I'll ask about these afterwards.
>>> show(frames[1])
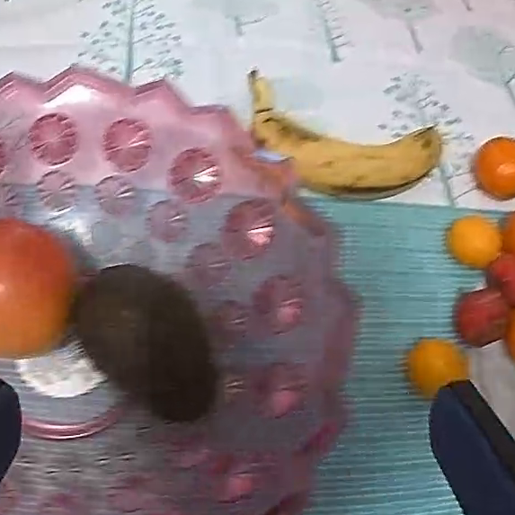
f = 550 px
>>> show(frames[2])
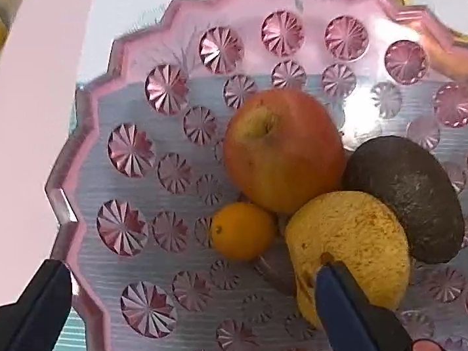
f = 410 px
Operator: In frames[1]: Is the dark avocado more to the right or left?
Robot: left
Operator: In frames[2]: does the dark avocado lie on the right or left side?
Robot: right
